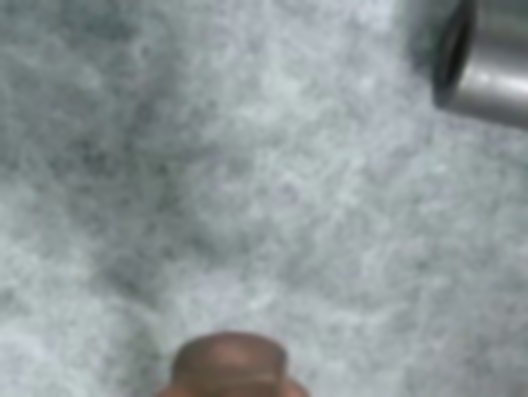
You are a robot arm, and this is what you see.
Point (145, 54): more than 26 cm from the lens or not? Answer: No.
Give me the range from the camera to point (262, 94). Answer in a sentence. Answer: The z-distance from the camera to point (262, 94) is 14.2 cm.
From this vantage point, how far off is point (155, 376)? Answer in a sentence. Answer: The distance between the camera and point (155, 376) comes out to 15.1 cm.
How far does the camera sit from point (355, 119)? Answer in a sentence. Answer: Looking through the camera, point (355, 119) is about 14.4 cm away.
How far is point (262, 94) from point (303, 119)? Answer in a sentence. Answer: Measured point to point, point (262, 94) and point (303, 119) are 0.8 cm apart.
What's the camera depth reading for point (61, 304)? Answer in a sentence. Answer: The range from the camera to point (61, 304) is 14.7 cm.
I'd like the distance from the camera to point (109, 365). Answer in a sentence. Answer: The estimated depth of point (109, 365) from the camera is 15.0 cm.
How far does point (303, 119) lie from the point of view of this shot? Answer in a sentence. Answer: The distance between the lens and point (303, 119) is 14.3 cm.
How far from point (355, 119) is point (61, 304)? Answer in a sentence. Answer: The direct distance between point (61, 304) and point (355, 119) works out to 5.9 cm.
